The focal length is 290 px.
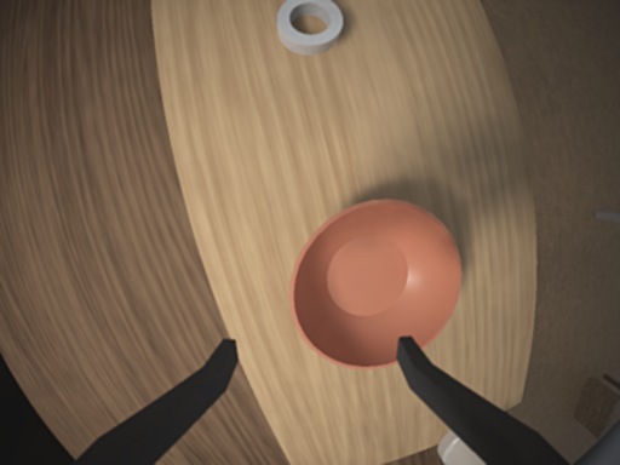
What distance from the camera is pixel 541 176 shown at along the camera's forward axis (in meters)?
1.159

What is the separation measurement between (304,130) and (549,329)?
6.576 ft

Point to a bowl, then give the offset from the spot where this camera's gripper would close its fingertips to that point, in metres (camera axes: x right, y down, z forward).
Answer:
(374, 282), offset (0.050, -0.012, 0.110)

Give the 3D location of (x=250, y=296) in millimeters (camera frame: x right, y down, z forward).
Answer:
(-49, 52, 231)

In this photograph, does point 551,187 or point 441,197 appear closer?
point 441,197

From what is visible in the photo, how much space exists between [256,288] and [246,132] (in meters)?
0.124

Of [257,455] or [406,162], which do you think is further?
[257,455]

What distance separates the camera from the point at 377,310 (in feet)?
0.777

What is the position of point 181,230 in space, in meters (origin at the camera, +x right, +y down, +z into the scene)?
(-0.103, -0.001, 0.218)

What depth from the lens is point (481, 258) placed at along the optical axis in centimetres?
24.2

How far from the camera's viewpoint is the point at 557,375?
143.2 cm

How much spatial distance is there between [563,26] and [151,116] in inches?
91.25

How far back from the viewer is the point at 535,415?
4.888 feet

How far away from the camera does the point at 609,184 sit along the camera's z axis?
1.218 meters

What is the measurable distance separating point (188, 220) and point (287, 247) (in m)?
0.082

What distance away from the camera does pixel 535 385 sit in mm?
1412

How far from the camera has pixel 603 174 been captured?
1.201 metres
